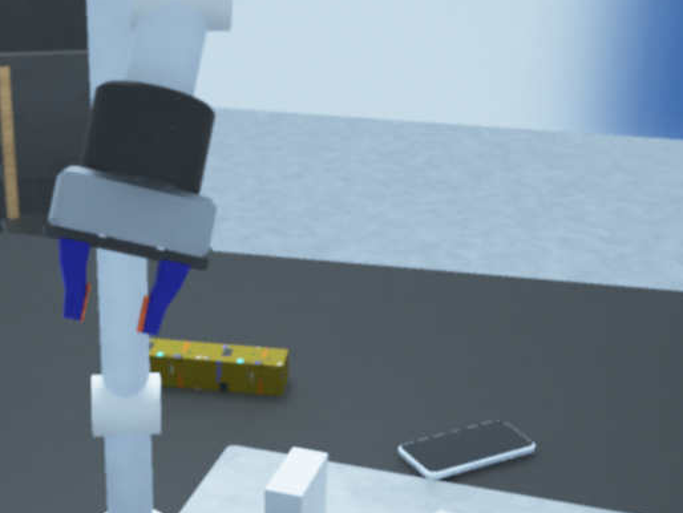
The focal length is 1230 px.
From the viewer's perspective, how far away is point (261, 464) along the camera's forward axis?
1.299 m

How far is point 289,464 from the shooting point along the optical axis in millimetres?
1136

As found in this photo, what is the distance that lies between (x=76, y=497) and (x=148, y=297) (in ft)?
1.928

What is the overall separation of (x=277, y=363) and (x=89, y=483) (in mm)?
282

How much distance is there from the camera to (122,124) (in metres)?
0.685

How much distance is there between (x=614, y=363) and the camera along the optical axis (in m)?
1.570

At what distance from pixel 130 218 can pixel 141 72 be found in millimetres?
85

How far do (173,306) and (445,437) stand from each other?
19.75 inches

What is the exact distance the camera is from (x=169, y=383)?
1461 mm

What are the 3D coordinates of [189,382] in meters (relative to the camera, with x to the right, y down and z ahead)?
(-0.181, 0.149, 1.458)

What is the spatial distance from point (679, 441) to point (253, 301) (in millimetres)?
622

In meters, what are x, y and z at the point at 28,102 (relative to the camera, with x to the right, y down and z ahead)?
(-0.723, -0.355, 2.840)

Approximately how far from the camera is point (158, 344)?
147.8 centimetres

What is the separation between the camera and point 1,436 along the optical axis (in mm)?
1339

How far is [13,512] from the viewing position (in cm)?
120.2

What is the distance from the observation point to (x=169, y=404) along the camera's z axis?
4.666ft

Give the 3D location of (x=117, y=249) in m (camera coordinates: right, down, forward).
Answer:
(-0.128, -0.004, 0.701)
